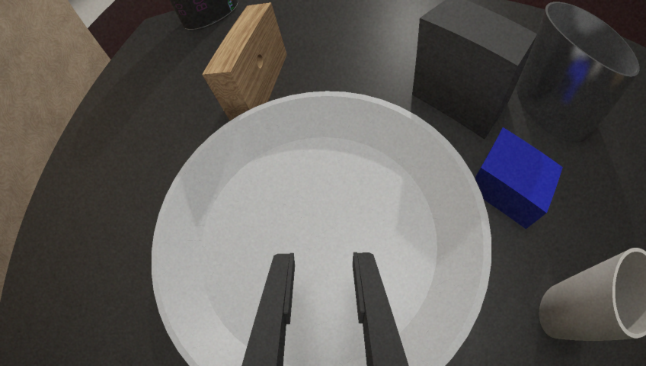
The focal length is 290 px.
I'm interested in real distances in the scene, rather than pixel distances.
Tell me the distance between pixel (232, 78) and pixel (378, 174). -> about 10.1 cm
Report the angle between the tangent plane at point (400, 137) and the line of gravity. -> about 49 degrees
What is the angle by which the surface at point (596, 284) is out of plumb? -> about 1 degree
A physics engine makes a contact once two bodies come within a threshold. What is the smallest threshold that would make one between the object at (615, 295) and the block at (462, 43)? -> about 9.8 cm
